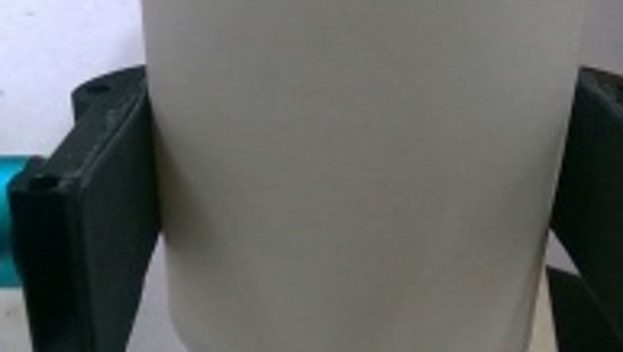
Prompt: Who is nearer to the camera, the surface at x=27, y=66 or the surface at x=272, y=301?
Response: the surface at x=272, y=301

Prompt: Distance of the surface at x=366, y=159 from camera < 3.5cm?
Response: no

Prompt: Compute the depth of the surface at x=111, y=137 in camera coordinates. A rough figure will do.
Response: 8cm

Prompt: Find the depth of the surface at x=537, y=59. A rough figure will do.
Response: 8cm

Prompt: Find the distance between the surface at x=453, y=343 and the camera. A rough figure will do.
Response: 9cm

